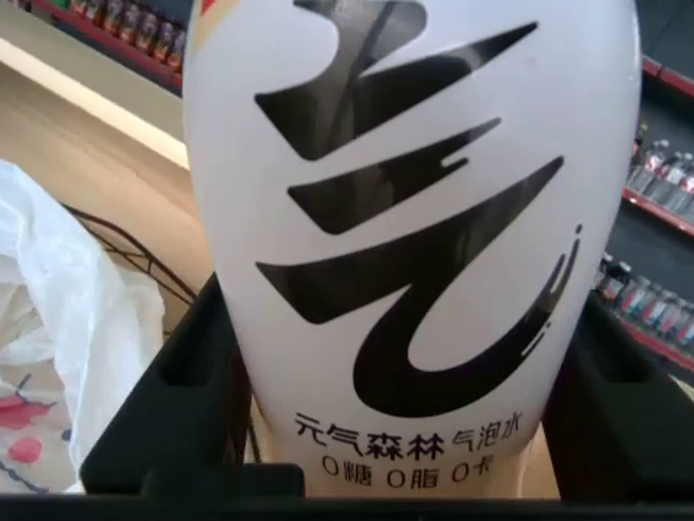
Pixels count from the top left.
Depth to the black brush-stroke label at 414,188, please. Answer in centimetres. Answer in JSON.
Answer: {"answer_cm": 5.7}
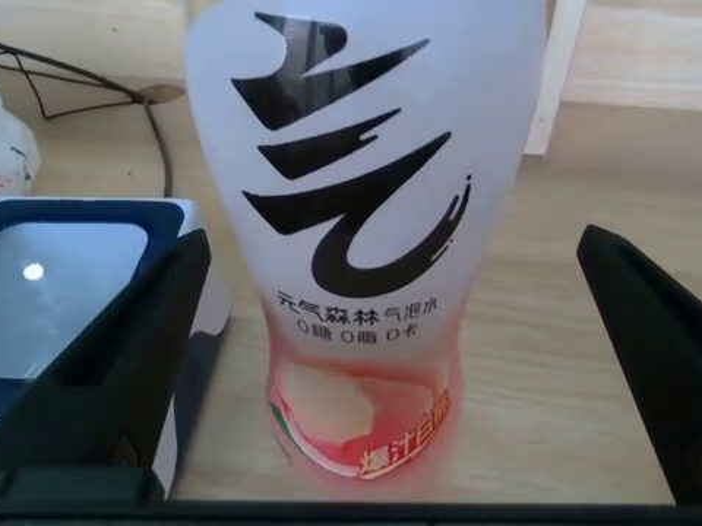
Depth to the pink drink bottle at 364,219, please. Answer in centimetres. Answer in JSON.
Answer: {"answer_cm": 7.8}
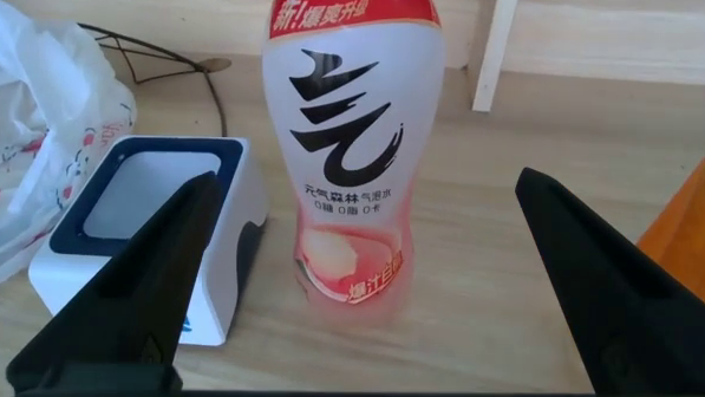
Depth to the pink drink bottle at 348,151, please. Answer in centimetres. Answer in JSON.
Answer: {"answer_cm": 12.9}
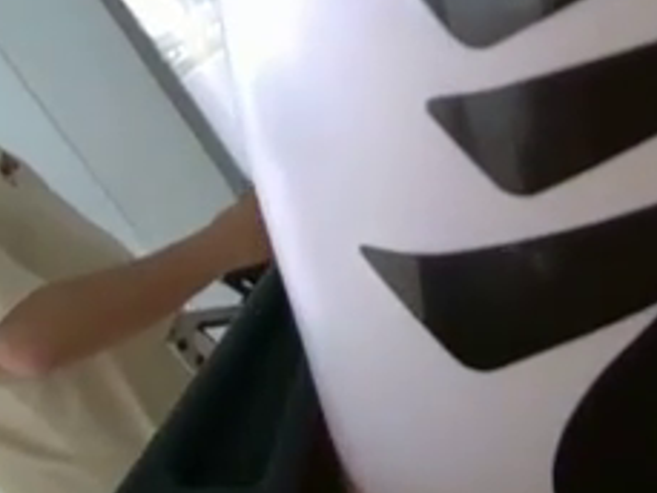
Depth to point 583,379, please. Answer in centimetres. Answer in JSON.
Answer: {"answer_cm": 6.4}
